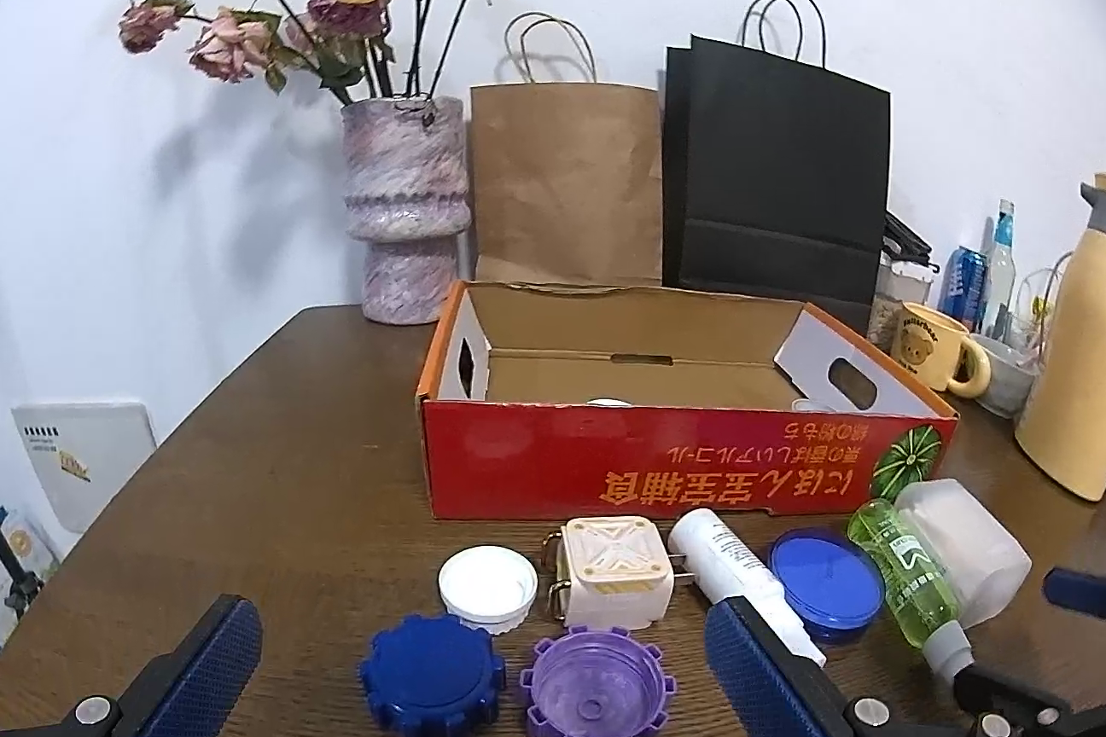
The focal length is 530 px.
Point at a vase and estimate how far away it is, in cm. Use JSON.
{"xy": [406, 147], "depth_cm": 43.2}
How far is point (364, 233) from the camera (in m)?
0.48
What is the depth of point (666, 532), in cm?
25.8
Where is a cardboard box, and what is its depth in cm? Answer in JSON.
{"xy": [709, 371], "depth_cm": 43.6}
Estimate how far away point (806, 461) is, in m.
0.24
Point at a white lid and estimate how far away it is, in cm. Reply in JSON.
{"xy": [486, 587], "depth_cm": 21.1}
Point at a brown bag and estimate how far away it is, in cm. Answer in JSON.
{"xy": [562, 159], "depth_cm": 48.4}
